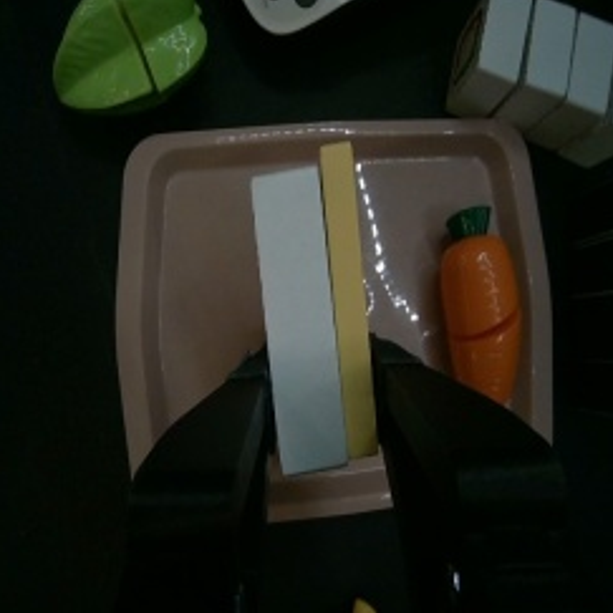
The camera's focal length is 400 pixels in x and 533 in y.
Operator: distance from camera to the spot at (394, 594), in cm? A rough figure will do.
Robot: It's 20 centimeters away.
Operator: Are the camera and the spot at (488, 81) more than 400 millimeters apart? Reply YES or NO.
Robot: NO
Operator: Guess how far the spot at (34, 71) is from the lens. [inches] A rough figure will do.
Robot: Depth: 8 inches.
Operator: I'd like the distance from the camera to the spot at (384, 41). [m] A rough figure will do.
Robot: 0.22 meters, roughly.
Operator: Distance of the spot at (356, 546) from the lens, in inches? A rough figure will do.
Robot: It's roughly 8 inches from the lens.
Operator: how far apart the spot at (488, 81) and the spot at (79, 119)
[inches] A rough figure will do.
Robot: ~8 inches
